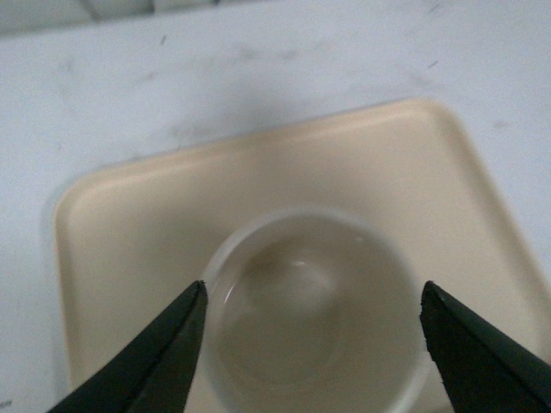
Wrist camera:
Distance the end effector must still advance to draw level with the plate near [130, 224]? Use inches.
4.7in
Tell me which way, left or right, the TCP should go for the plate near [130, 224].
left
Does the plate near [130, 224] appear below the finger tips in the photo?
no
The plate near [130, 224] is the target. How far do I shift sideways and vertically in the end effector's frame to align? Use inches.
4.2in to the left, 2.1in down
